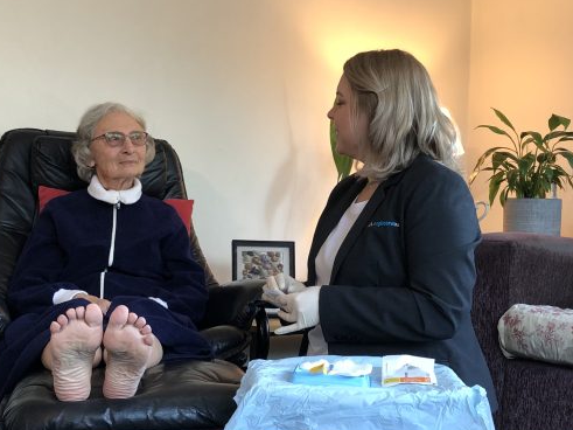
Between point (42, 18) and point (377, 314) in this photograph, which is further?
point (42, 18)

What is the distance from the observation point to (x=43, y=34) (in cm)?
322

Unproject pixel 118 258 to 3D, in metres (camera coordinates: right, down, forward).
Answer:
(-0.44, 0.12, 2.56)

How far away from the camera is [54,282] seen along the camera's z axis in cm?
246

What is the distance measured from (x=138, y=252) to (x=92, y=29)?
1.05m

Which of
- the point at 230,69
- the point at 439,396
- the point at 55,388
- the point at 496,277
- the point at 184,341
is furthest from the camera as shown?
the point at 230,69

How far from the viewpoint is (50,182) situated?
2902 millimetres

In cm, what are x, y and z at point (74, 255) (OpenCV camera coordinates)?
(-55, 11, 252)

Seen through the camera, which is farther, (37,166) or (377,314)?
(37,166)

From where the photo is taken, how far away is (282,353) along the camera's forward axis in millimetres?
3860

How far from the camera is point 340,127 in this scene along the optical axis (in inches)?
81.8

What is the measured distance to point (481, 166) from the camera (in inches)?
168

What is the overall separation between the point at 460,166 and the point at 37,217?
1.21 metres

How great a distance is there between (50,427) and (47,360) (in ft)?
0.92

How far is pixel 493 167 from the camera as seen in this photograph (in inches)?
144

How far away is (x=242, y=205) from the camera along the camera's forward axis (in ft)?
11.9

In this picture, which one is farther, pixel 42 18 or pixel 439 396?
pixel 42 18

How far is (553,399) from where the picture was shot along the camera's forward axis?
2.70m

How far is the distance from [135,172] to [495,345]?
3.87 ft

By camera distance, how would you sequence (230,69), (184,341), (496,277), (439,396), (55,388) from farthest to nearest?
(230,69) > (496,277) > (184,341) > (55,388) > (439,396)

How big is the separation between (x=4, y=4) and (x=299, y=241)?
4.54ft

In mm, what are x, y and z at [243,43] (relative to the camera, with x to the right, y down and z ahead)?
(-158, -634, 3635)

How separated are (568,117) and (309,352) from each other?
7.15 feet
